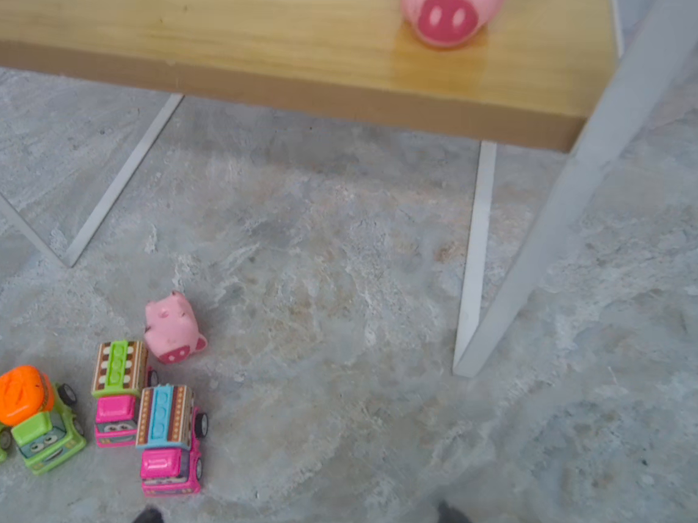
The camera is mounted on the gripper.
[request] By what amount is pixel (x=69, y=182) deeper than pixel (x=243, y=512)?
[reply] Estimated 12.7 centimeters.
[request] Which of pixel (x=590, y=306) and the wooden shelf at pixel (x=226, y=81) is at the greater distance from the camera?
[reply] Pixel (x=590, y=306) lies farther out.
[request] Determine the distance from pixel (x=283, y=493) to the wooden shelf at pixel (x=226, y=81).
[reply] Estimated: 18.7 centimeters.
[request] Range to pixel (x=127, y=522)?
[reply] 19.6 centimeters or so.
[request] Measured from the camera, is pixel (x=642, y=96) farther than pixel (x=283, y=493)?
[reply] No
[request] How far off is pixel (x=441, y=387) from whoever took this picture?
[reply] Somewhere near 24.7 centimeters.
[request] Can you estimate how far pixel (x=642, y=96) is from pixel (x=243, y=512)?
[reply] About 22.2 centimeters.
